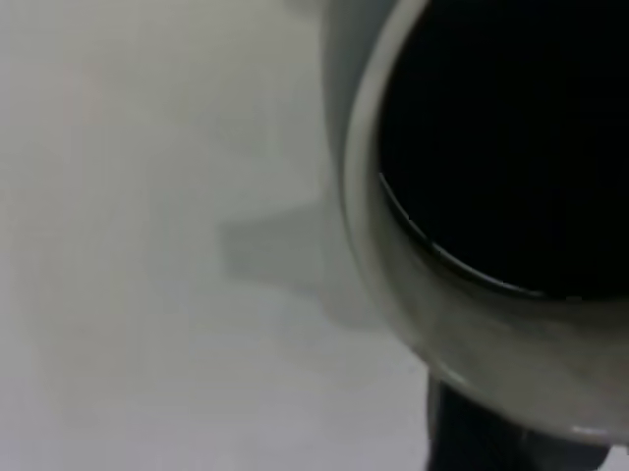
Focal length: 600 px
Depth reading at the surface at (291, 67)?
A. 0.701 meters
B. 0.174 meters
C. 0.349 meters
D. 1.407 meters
B
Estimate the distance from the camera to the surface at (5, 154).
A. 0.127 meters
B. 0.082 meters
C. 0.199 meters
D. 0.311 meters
C
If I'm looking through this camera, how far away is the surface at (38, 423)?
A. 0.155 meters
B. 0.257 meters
B
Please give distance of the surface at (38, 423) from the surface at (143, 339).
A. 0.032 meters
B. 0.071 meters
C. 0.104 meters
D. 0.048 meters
B
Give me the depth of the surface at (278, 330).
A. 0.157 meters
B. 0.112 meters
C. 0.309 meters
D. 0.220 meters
D
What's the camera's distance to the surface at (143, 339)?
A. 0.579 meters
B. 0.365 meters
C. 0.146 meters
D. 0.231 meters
D
